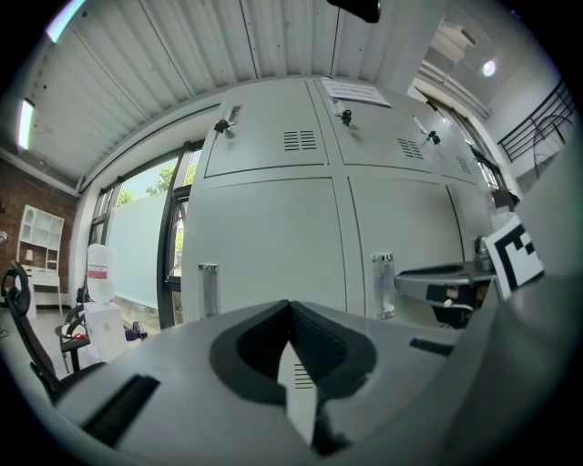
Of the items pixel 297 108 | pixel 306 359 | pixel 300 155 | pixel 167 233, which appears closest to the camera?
pixel 306 359

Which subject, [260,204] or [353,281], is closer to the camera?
[353,281]

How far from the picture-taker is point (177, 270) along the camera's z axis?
39.84 inches

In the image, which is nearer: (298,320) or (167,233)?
(298,320)

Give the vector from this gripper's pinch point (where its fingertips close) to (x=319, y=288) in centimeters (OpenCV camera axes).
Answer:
(3.5, 3.0, 8.8)

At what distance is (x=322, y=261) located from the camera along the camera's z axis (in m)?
0.206

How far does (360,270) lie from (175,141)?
205.1 cm

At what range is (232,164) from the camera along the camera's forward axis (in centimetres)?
25.5

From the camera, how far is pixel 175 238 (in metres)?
1.046

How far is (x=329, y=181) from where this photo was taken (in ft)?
0.773

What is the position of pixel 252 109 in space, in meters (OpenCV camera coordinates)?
(-0.106, -0.343, 0.297)

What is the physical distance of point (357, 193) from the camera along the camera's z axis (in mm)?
229

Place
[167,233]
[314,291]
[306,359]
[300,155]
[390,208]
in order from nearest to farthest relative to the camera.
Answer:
[306,359] → [314,291] → [390,208] → [300,155] → [167,233]

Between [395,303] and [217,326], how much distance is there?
260 millimetres

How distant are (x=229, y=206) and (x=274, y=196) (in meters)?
0.085

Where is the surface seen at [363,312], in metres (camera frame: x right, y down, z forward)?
(0.114, 0.127, 0.186)

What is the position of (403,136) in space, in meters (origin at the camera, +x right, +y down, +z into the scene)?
(0.299, -0.257, 0.260)

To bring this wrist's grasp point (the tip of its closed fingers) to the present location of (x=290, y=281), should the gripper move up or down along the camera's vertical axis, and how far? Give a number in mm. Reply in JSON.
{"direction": "down", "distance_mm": 21}

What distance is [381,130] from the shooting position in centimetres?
26.4

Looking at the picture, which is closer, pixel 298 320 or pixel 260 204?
pixel 298 320

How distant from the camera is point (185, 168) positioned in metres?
1.185

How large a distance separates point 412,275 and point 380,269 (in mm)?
51

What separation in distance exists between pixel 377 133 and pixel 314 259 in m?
0.343

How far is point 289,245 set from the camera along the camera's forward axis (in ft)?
0.701

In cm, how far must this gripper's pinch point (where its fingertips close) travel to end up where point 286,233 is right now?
12.1

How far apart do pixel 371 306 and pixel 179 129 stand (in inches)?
77.41

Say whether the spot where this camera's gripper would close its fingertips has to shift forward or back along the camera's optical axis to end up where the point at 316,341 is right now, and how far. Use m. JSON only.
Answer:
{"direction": "back", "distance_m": 0.040}
